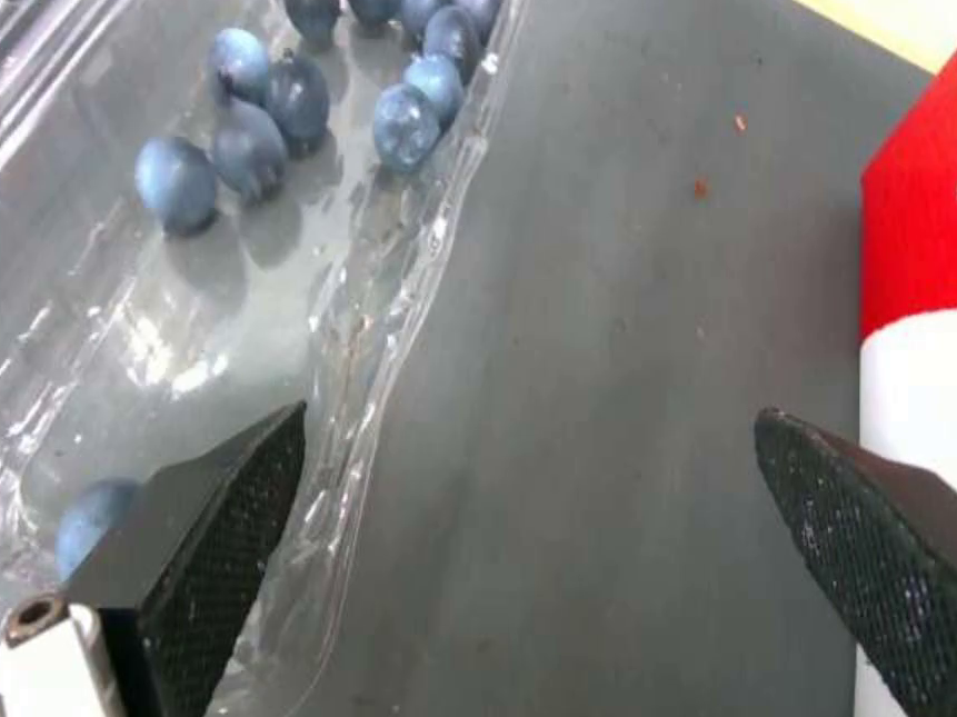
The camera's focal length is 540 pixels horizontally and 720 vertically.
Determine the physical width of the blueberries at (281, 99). Probably around 1.8 cm.
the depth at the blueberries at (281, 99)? Roughly 16.2 cm.
